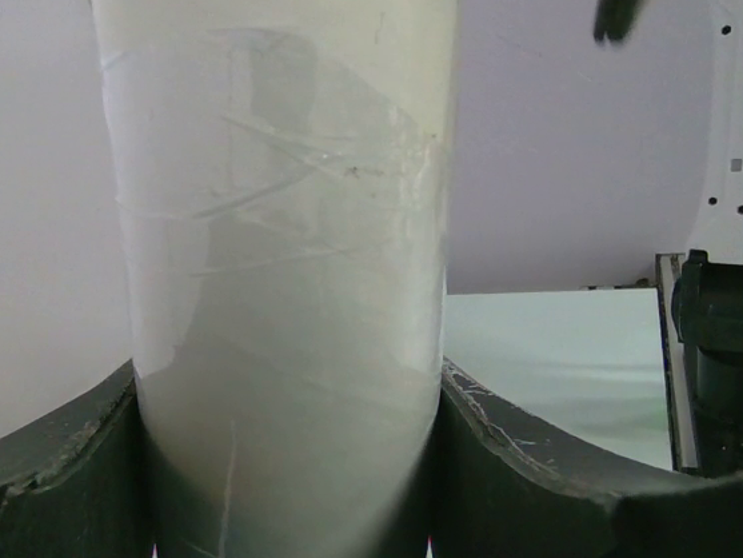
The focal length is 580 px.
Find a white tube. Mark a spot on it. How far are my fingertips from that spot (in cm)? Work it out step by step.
Where the fingertips would meet: at (298, 354), depth ≈ 14.9 cm
White tube: at (278, 64), depth ≈ 7.6 cm
Forward = object depth − fingertip depth = 7.6 − 14.9 = -7.3 cm
Right of the fingertips ≈ -0.2 cm
Down from the fingertips ≈ -4.7 cm
Straight-line distance = √(forward² + right² + down²) = √((-7.3)² + (-0.2)² + (-4.7)²) = 8.7 cm
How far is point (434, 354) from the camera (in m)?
0.102
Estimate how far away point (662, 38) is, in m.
0.621
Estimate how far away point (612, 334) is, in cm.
61.6
